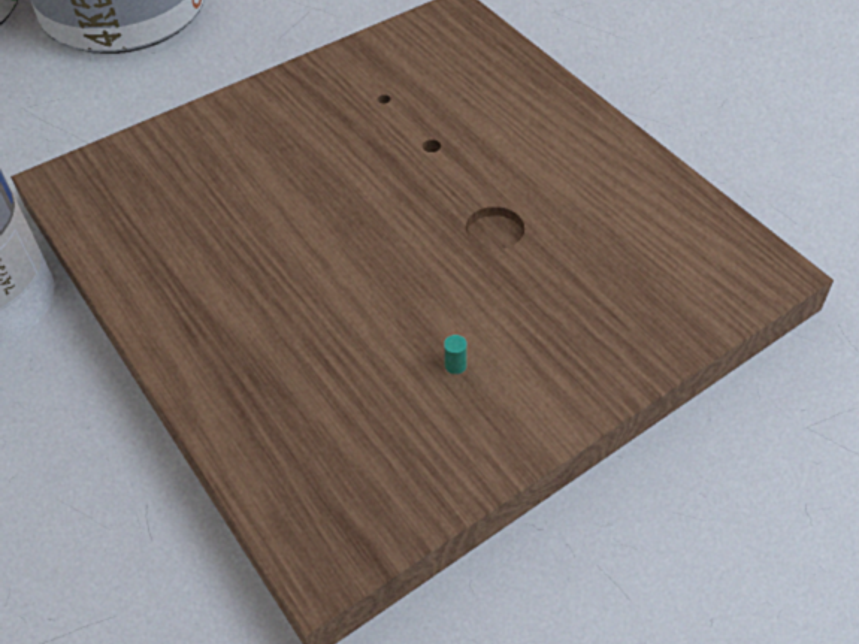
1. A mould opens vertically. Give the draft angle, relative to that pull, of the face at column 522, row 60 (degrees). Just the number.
90
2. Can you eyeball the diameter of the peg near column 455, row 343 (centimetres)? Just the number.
0.7
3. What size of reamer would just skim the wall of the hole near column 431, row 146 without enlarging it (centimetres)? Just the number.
0.7
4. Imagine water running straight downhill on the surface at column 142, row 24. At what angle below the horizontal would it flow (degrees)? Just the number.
90
